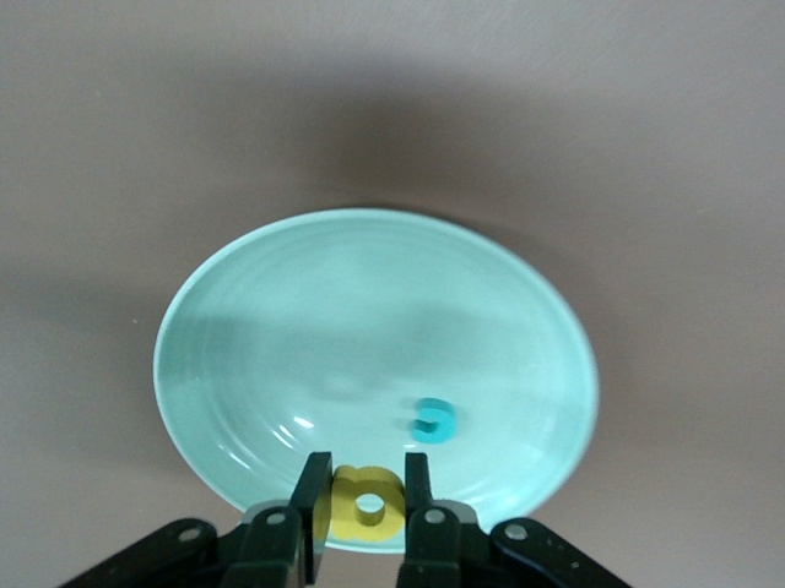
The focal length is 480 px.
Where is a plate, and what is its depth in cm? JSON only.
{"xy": [369, 336], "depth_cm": 22.1}
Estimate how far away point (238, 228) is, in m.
0.204
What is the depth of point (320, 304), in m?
0.213
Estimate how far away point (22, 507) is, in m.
0.300
